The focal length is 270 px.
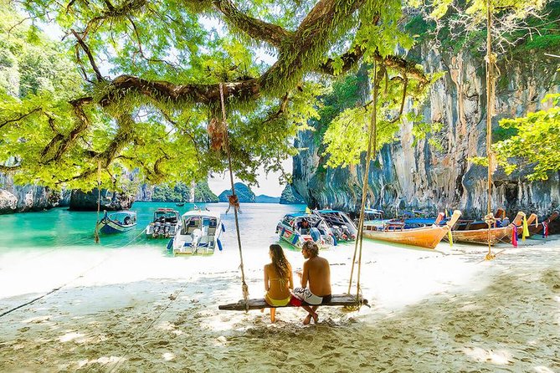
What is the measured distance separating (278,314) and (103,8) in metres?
7.25

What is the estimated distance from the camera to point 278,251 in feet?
11.8

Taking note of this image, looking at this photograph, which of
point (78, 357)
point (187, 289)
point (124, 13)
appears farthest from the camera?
point (187, 289)

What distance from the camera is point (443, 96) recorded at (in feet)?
66.9

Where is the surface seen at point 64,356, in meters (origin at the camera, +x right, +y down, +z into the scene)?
(-2.34, 1.85, 2.94)

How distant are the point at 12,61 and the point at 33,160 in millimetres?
25384

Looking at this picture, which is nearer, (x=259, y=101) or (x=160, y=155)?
(x=259, y=101)

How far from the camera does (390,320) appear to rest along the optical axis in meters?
3.69

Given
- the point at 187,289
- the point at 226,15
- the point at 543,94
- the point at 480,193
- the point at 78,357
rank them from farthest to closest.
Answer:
the point at 480,193 → the point at 543,94 → the point at 187,289 → the point at 226,15 → the point at 78,357

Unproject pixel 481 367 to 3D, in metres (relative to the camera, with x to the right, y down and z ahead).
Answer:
(1.84, 1.65, 2.46)

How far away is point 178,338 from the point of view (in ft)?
11.1

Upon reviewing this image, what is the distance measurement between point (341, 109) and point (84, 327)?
30.4 meters

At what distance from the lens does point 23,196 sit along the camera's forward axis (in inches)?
1384

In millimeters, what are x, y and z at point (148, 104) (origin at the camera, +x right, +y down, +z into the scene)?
(-2156, -1339, 4426)

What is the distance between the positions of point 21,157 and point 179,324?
5.41 metres

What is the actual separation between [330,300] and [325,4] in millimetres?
3516

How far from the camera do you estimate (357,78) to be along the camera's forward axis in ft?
94.7

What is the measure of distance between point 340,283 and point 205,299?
2974 mm

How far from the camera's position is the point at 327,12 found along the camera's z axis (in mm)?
2861

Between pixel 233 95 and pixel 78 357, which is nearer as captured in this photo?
pixel 78 357

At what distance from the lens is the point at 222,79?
5.72 meters

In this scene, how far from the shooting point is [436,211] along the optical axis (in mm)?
22719

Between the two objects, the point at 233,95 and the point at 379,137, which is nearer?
the point at 233,95
